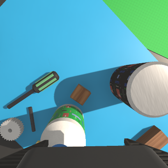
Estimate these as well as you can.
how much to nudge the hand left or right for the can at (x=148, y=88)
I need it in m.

0.082 metres right

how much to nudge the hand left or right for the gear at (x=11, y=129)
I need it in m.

0.142 metres left

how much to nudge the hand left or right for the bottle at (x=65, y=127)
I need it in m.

0.024 metres left

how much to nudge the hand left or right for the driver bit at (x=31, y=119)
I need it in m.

0.105 metres left

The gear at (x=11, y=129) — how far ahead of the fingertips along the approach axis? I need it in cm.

15.1 centimetres

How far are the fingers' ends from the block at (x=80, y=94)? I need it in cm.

14.2 centimetres

